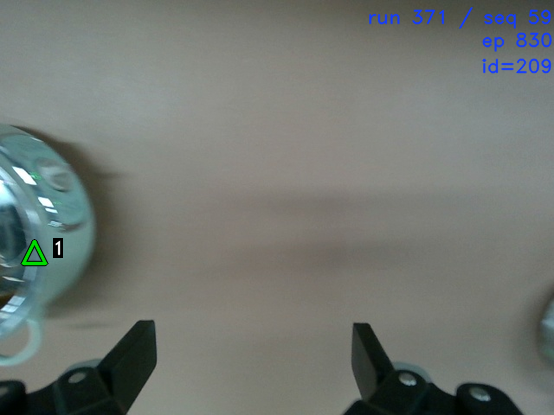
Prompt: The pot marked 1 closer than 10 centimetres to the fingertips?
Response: Nope.

